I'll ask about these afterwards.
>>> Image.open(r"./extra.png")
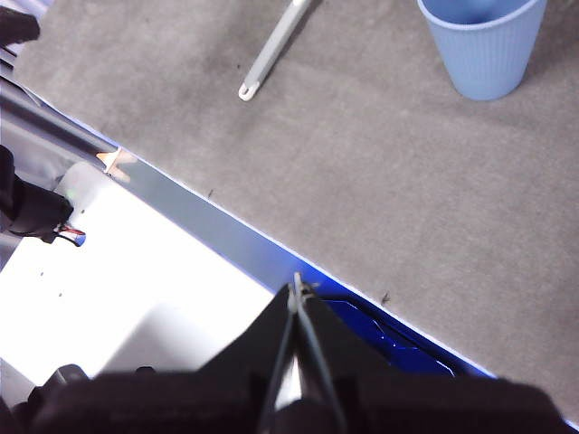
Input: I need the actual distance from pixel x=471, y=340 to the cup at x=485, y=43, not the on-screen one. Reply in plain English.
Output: About 20.4 centimetres, straight-line.
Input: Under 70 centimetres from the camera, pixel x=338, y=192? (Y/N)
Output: Y
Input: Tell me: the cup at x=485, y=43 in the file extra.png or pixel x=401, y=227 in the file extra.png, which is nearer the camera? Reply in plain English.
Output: It's the cup at x=485, y=43 in the file extra.png.
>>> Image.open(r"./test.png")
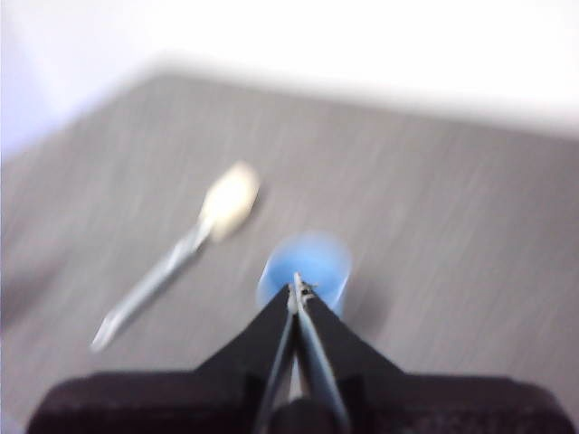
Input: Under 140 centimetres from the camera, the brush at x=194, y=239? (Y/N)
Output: Y
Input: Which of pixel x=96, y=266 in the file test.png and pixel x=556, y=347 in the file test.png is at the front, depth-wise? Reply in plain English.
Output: Pixel x=556, y=347 in the file test.png is closer to the camera.
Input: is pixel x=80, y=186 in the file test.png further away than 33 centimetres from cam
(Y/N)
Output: Y
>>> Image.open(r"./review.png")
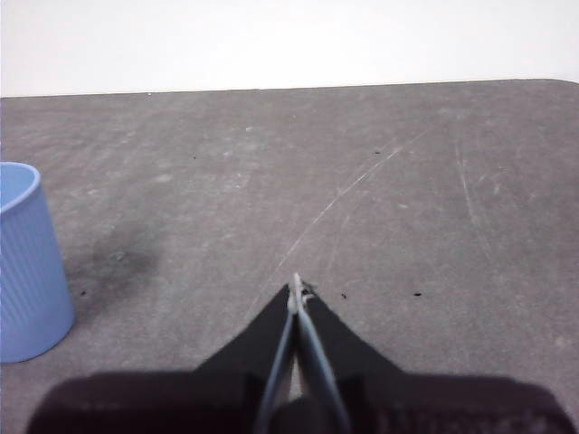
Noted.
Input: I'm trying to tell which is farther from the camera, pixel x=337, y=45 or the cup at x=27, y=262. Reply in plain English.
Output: pixel x=337, y=45
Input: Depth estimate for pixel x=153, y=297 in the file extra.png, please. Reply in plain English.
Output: Looks like 42.8 centimetres.
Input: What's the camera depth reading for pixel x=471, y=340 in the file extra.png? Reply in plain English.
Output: The camera is 29.7 centimetres from pixel x=471, y=340 in the file extra.png.
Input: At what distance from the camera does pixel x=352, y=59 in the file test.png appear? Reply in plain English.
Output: It's roughly 81.2 centimetres from the lens.
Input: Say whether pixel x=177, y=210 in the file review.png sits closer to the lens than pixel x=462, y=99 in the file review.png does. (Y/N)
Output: Y
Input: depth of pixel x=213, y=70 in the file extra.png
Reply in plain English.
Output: Close to 48.4 centimetres.
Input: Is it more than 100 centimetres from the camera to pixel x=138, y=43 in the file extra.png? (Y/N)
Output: N
